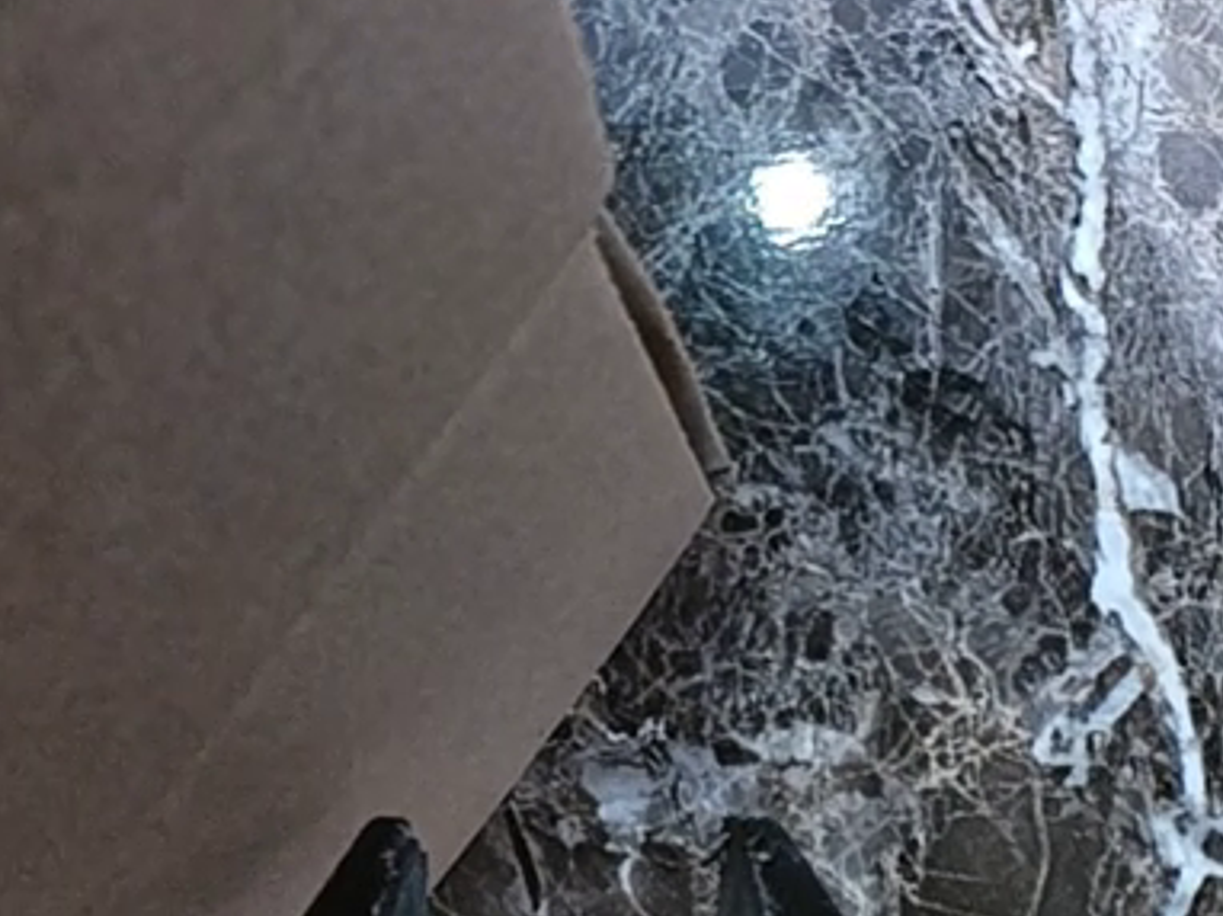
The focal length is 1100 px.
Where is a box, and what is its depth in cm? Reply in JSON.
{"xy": [148, 443], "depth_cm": 5.8}
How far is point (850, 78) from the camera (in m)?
0.198
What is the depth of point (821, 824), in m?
0.151
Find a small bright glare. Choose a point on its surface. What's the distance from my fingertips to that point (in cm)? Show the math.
Where the fingertips would meet: pixel (576, 866), depth ≈ 9.4 cm
Small bright glare: pixel (789, 187), depth ≈ 19.2 cm
Ahead = object depth - fingertip depth = 19.2 - 9.4 = 9.8 cm
Right of the fingertips ≈ 3.8 cm
Down from the fingertips ≈ -7.4 cm
Straight-line distance = √(ahead² + right² + down²) = √(9.8² + 3.8² + (-7.4)²) = 12.9 cm
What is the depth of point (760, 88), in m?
0.201
